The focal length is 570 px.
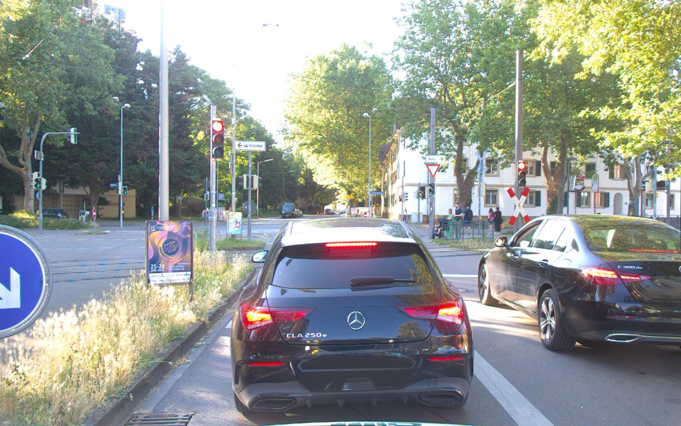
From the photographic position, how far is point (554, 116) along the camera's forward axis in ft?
105

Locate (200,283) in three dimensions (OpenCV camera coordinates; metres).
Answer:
(-2.57, 1.23, 10.10)

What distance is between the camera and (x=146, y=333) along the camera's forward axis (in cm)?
570

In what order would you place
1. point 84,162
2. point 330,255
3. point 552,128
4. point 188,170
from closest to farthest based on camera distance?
point 330,255 < point 552,128 < point 84,162 < point 188,170

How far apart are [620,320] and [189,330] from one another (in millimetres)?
4659

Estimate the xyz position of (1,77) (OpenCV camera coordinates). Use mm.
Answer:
(-25297, -9239, 42048)

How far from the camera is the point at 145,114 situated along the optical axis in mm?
55864

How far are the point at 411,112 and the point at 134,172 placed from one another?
26456 millimetres

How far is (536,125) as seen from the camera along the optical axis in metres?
32.8

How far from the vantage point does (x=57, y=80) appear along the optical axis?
127 ft

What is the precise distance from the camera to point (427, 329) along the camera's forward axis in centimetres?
359

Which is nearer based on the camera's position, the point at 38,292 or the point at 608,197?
the point at 38,292

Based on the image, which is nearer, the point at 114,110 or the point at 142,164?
the point at 114,110

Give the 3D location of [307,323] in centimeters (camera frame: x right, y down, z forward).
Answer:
(-24, 67, 355)

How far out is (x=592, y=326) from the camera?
5.57m

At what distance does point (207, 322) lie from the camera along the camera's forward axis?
291 inches

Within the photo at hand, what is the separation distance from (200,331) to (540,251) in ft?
13.8

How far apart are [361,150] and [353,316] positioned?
61.1 meters

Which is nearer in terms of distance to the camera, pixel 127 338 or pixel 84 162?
pixel 127 338

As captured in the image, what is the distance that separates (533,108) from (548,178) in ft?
51.7

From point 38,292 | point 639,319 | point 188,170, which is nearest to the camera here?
point 38,292

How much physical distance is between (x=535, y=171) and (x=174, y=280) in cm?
5563

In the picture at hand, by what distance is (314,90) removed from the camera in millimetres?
63356
